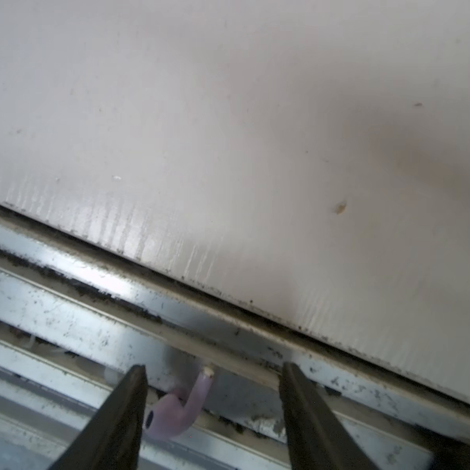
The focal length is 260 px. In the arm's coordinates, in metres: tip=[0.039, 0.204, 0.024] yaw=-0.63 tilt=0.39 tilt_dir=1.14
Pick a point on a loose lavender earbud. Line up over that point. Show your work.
Loose lavender earbud: at (178, 410)
Spot straight below the gripper: (214, 349)
Gap right in the picture ≈ -0.014 m
Gap up in the picture ≈ -0.021 m
Picture right, in the arm's axes = (cos(yaw), sin(yaw)) = (cos(-0.63), sin(-0.63)) = (0.808, -0.589)
Picture up, in the arm's axes = (-sin(yaw), cos(yaw)) = (0.589, 0.808)
Move = gap right × picture right + gap up × picture up = -0.014 × (0.808, -0.589) + (-0.021) × (0.589, 0.808) = (-0.024, -0.009) m
New position = tip + move = (0.039, 0.204) + (-0.024, -0.009) = (0.015, 0.195) m
Length of the move = √((-0.024)² + (-0.009)²) = 0.026 m
Lined up already (within 0.02 m)? 0.026 ≥ 0.02, so no
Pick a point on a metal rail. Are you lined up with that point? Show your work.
Metal rail: at (33, 293)
Spot straight below the gripper: (214, 349)
Gap right in the picture ≈ -0.077 m
Gap up in the picture ≈ 0.023 m
Picture right, in the arm's axes = (cos(yaw), sin(yaw)) = (cos(-0.63), sin(-0.63)) = (0.808, -0.589)
Picture up, in the arm's axes = (-sin(yaw), cos(yaw)) = (0.589, 0.808)
Move = gap right × picture right + gap up × picture up = -0.077 × (0.808, -0.589) + 0.023 × (0.589, 0.808) = (-0.049, 0.064) m
New position = tip + move = (0.039, 0.204) + (-0.049, 0.064) = (-0.010, 0.268) m
Length of the move = √((-0.049)² + 0.064²) = 0.081 m
Lined up (within 0.02 m)? 0.081 ≥ 0.02, so no
